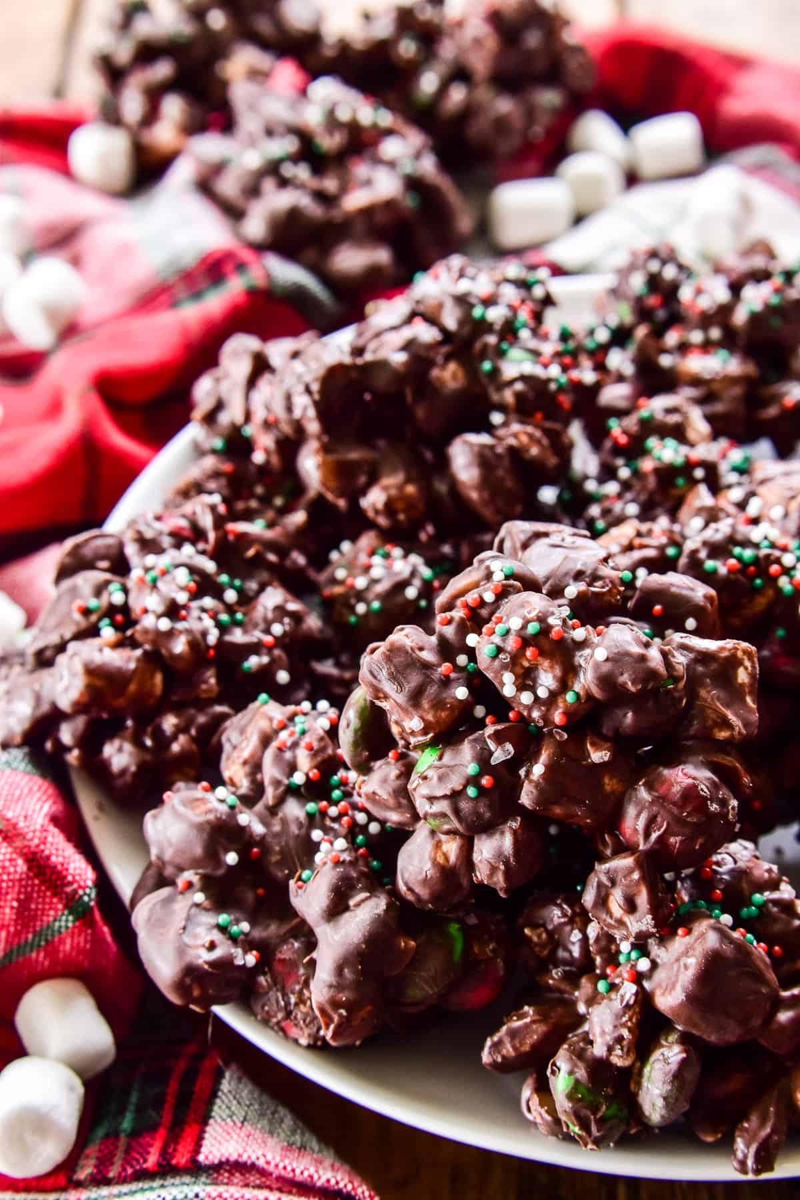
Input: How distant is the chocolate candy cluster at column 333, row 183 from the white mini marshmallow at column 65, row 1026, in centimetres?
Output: Approximately 15.5 cm.
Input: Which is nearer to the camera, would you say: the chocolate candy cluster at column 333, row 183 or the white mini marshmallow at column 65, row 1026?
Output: The white mini marshmallow.
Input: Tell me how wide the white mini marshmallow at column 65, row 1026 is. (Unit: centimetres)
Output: Approximately 1.0 cm.
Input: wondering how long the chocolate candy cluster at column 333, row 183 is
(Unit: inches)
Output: Approximately 1.9 in.
